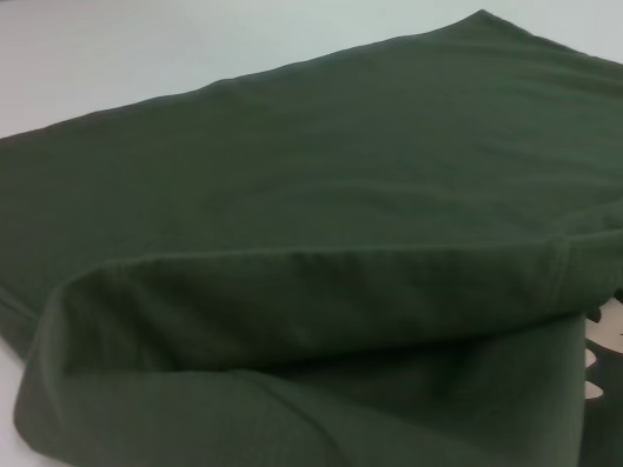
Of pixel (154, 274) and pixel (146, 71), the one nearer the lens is pixel (154, 274).
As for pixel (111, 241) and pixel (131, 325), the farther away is pixel (111, 241).
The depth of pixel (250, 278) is 27.4 cm.
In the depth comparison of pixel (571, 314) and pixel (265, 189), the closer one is pixel (571, 314).
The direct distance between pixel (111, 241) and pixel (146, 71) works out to 24.0 cm.
